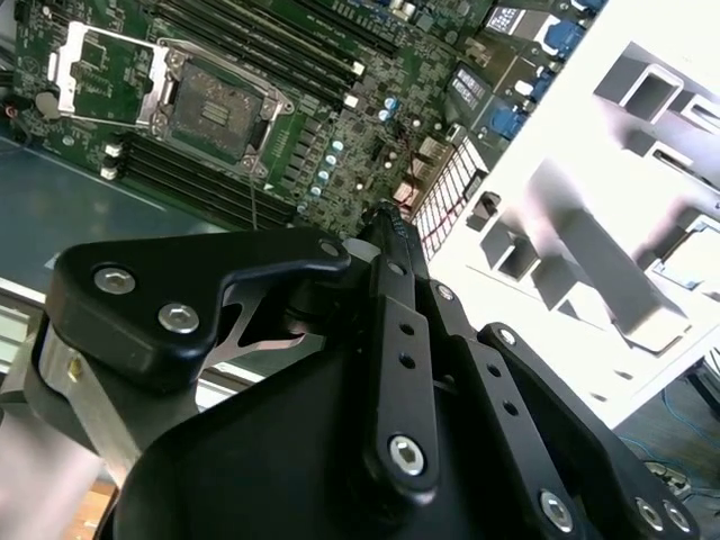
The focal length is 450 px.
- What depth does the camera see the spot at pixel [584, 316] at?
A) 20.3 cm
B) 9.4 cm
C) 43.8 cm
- C
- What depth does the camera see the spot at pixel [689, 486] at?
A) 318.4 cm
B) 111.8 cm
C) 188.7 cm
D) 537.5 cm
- C
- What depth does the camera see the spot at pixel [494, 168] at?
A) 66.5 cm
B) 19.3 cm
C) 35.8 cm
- B
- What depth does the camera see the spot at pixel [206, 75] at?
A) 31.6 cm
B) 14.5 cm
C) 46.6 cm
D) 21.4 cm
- A
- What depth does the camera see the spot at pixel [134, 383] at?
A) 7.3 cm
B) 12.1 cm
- A
